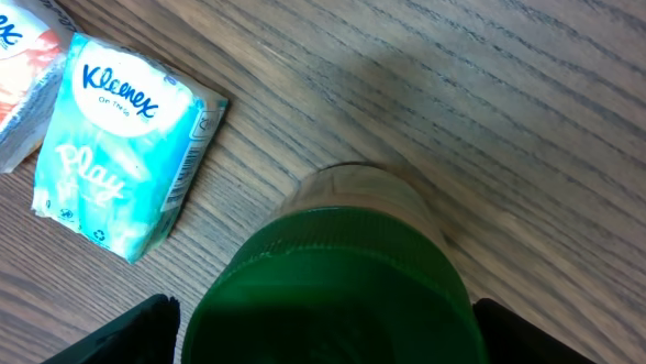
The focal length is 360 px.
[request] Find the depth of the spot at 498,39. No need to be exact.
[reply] roughly 13 cm
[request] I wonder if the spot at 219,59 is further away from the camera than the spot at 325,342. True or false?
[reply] true
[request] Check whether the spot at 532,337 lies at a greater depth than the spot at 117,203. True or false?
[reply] false
